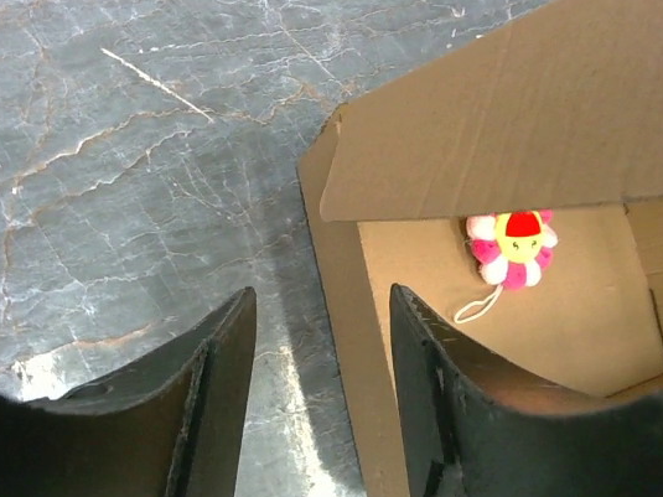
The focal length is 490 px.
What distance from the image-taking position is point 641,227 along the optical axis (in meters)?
0.357

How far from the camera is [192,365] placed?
0.292 feet

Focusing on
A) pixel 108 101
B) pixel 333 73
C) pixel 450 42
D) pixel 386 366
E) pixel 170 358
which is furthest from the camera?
pixel 450 42

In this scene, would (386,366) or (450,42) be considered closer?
(386,366)

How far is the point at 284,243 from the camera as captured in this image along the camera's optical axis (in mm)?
267

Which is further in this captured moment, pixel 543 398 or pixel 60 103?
pixel 60 103

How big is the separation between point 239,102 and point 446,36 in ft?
0.533

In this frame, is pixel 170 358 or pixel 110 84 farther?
pixel 110 84

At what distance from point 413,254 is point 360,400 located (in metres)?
0.093

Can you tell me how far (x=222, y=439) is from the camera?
105 millimetres

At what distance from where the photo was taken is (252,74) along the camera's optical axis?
0.916 ft

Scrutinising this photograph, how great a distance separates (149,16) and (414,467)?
0.863 feet

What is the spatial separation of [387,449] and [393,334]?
0.297 ft

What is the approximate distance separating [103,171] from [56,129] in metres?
0.030

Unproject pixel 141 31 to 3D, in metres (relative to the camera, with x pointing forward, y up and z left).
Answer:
(0.261, 0.119, 0.104)

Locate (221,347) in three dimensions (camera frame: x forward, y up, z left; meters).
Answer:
(0.102, -0.021, 0.023)

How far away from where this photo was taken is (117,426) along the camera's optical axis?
0.179 ft

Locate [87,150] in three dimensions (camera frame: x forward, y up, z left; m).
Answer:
(0.239, 0.049, 0.122)

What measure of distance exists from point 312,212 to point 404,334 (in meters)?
0.143

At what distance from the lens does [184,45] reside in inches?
10.55

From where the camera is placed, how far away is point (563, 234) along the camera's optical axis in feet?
1.110

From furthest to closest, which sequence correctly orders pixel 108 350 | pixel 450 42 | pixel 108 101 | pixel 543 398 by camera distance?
1. pixel 450 42
2. pixel 108 101
3. pixel 108 350
4. pixel 543 398

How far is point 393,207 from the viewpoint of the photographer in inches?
6.36
